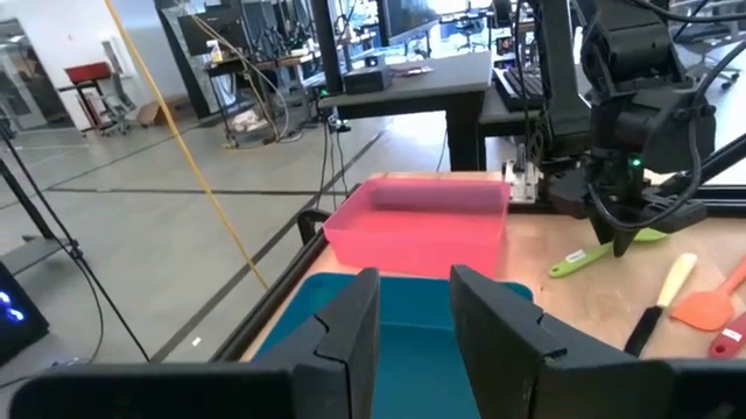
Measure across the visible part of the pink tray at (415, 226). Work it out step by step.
Physical span ≈ 27.6 cm
Opposite edges: (324, 225), (502, 230)
Span in the image = sqrt((502 - 324)^2 + (230 - 225)^2) = 178 px
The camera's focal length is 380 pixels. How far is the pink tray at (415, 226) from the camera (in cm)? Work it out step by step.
Distance = focal length * physical span / span in the image = 380 * 27.6 / 178 = 58.9 cm
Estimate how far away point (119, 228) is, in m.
3.060
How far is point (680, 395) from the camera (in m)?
0.035
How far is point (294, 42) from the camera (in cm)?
484.3
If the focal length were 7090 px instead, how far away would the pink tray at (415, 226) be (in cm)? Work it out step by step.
Distance = focal length * physical span / span in the image = 7090 * 27.6 / 178 = 1099.3 cm
